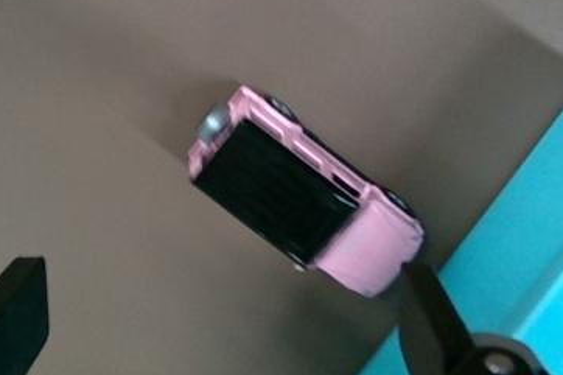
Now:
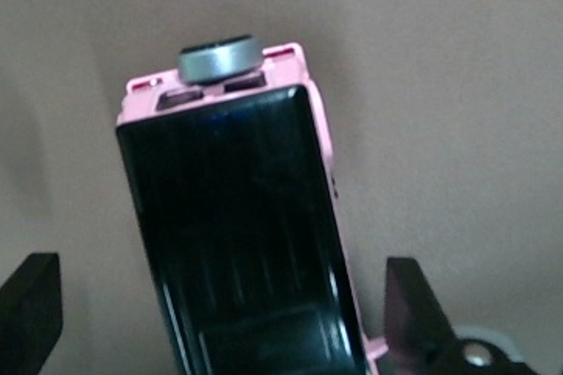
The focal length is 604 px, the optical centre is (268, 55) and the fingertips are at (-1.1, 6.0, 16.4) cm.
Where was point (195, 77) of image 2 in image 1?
[208, 138]
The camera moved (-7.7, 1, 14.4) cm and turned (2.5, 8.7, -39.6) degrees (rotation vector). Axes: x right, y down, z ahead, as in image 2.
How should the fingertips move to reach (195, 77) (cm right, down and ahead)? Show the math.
In image 1: (208, 138)
Lens distortion: small
With the camera's turn undone = (208, 138) rotated by (-2.5, -8.7, 39.6) degrees = (70, 75)
Parallax in x = 70 - 195 = -125 px
Pixels from centre = 70 - 268 = -198 px
Depth = (focal length * move right - pixels from centre * move ahead) / parallax = (604 * (-7.7) - (-198) * 14.4) / (-125) = (-4650.8 - (-2851.2)) / (-125) = -1799.6 / (-125) = 14.4 cm
Right of the camera = (x - centre x) * depth / focal length = (195 - 268) * 14.4 / 604 = -1.7 cm
Down from the camera = (y - centre y) * depth / focal length = (77 - 55) * 14.4 / 604 = 0.5 cm
From the fingertips = (right, down, depth) - fingertips = (-1.7, 0.5, 14.4) - (-1.1, 6.0, 16.4) = (-0.6, -5.5, -2.0) cm
Would the fingertips close on that exact spot? no
